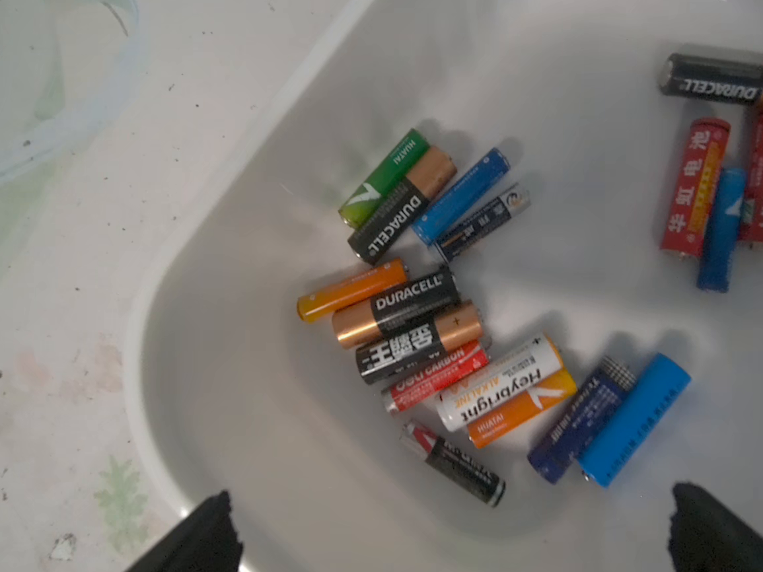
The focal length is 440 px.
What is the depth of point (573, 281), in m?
0.181
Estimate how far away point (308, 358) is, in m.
0.187
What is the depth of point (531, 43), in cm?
18.5
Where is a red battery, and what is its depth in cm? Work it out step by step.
Pixel: (711, 131)
Endpoints: (679, 255), (712, 118)
Size in the image = sqrt((712 - 679)**2 + (255 - 118)**2) = 141 px
Actual size ~ 5.1 cm
Distance = focal length * actual size / size in the image = 440 * 5.1 / 141 = 15.9 cm
